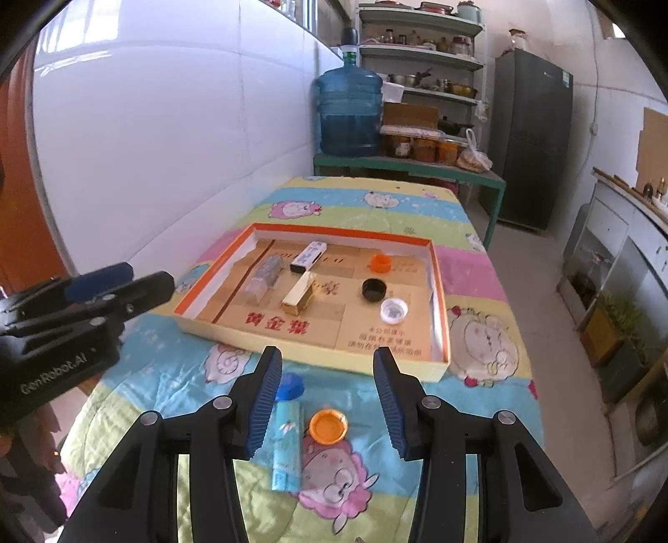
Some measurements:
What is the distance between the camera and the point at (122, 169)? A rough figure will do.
0.23 m
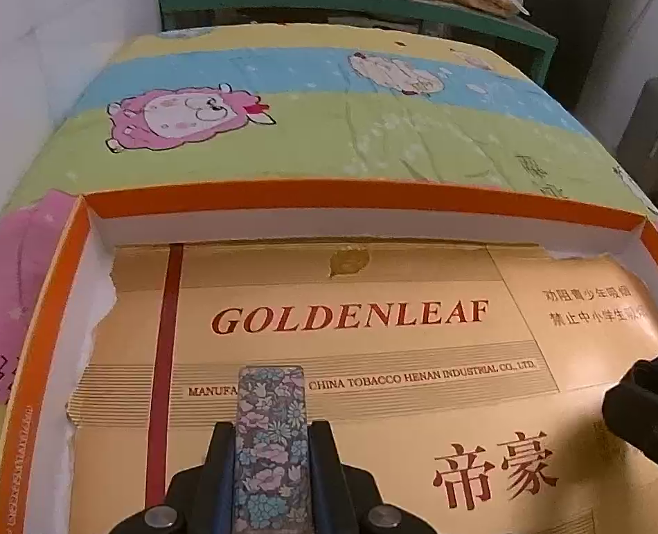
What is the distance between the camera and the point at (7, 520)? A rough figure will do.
0.07 m
